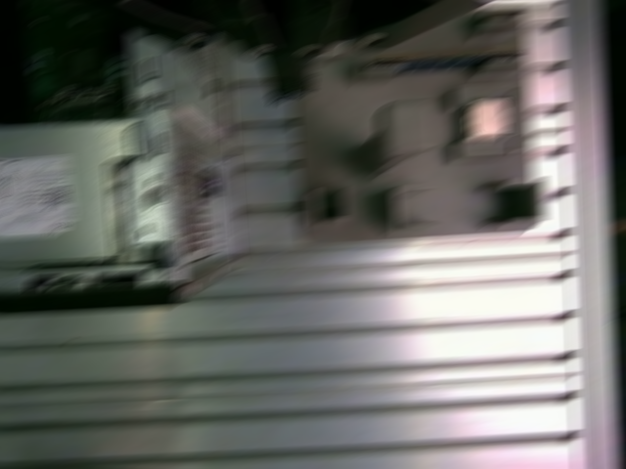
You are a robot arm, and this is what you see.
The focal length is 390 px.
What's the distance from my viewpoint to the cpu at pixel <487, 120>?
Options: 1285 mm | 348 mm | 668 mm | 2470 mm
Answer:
348 mm
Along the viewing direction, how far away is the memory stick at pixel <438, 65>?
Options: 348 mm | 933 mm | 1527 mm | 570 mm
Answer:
348 mm
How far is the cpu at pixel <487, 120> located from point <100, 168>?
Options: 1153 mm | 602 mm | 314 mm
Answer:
314 mm
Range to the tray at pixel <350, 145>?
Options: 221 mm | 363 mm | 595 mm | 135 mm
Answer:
363 mm
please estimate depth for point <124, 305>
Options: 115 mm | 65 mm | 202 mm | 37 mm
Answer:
202 mm
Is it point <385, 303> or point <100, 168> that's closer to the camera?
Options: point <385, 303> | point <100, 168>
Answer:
point <100, 168>
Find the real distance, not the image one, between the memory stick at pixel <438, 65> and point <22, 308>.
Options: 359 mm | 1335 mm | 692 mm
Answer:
359 mm
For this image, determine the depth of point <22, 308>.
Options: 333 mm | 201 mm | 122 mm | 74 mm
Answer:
201 mm
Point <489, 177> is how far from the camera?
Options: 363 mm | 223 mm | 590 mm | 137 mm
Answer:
363 mm
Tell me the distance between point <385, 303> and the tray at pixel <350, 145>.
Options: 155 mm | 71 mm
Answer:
155 mm
